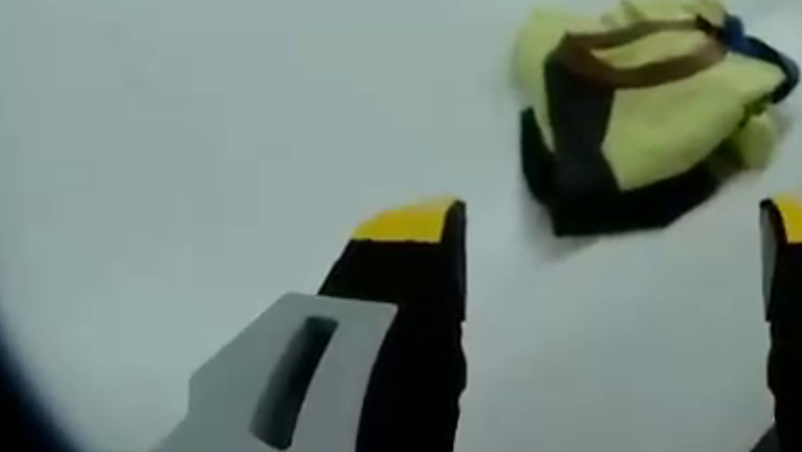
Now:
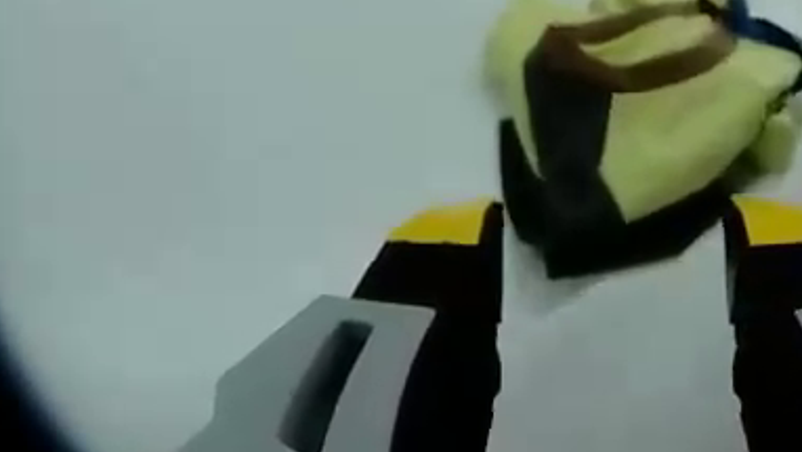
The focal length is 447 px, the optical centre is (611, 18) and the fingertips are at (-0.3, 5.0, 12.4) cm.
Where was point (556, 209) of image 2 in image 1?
[564, 180]
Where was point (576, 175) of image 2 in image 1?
[582, 152]
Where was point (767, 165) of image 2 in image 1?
[747, 159]
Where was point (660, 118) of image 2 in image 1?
[652, 111]
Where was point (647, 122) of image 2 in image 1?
[642, 114]
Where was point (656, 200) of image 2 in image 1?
[646, 176]
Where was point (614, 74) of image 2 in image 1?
[617, 74]
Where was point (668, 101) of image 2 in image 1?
[660, 98]
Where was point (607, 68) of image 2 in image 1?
[613, 69]
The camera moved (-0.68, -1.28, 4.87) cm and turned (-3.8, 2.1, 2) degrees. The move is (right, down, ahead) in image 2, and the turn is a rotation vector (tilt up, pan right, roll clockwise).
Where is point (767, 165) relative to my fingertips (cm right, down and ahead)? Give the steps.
In image 1: (747, 159)
Lens distortion: noticeable, but triangulation still works here
Without the rotation = (747, 159) rotated by (3.8, -2.1, -2) degrees = (731, 121)
Shift in y = 121 − 165 = -44 px
Pixels from centre = 121 − 18 = 103 px
Depth = (focal length × move down − pixels from centre × move ahead) / shift = (447 × (-1.28) − 103 × 4.87) / (-44) = (-572.16 − 501.61) / (-44) = -1073.77 / (-44) = 24.4 cm
Right of the camera ≈ 9.2 cm
Down from the camera ≈ 8.7 cm
Offset = (right, down, depth) − fingertips = (9.2, 8.7, 24.4) − (-0.3, 5.0, 12.4) = (9.5, 3.7, 12.0) cm
Between the fingers? no
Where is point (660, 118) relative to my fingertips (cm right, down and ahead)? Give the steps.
In image 1: (652, 111)
Lens distortion: small
Without the rotation = (652, 111) rotated by (3.8, -2.1, -2) degrees = (638, 79)
Shift in y = 79 − 118 = -39 px
Pixels from centre = 79 − 18 = 61 px
Depth = (focal length × move down − pixels from centre × move ahead) / shift = (447 × (-1.28) − 61 × 4.87) / (-39) = (-572.16 − 297.07) / (-39) = -869.23 / (-39) = 22.3 cm
Right of the camera = (x − centre x) × depth / focal length = (660 − 611) × 22.3 / 447 = 2.4 cm
Down from the camera = (y − centre y) × depth / focal length = (118 − 18) × 22.3 / 447 = 5.0 cm
Offset = (right, down, depth) − fingertips = (2.4, 5.0, 22.3) − (-0.3, 5.0, 12.4) = (2.7, 0.0, 9.9) cm
Between the fingers? no
